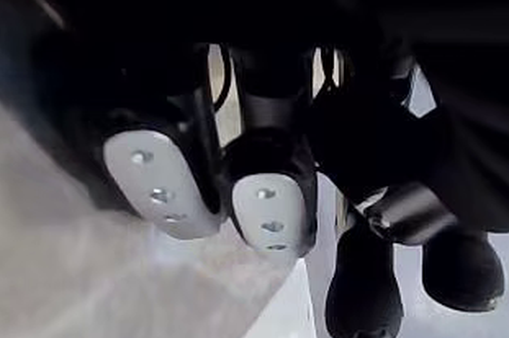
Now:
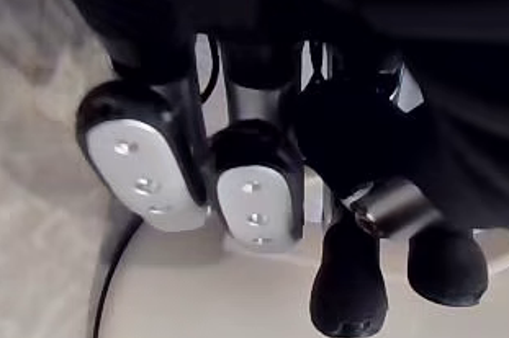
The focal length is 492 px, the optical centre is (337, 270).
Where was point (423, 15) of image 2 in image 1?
on the gripper
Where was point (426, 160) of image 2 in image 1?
on the gripper
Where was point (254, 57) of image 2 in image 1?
on the gripper
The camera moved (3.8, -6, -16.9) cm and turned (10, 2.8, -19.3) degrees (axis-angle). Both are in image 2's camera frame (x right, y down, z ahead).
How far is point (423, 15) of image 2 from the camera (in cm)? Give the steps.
In image 1: it moves with the camera, so can't triangulate
Estimated depth ≈ 5.2 cm
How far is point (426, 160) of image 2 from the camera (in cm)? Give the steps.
In image 1: it moves with the camera, so can't triangulate
Estimated depth ≈ 7.3 cm
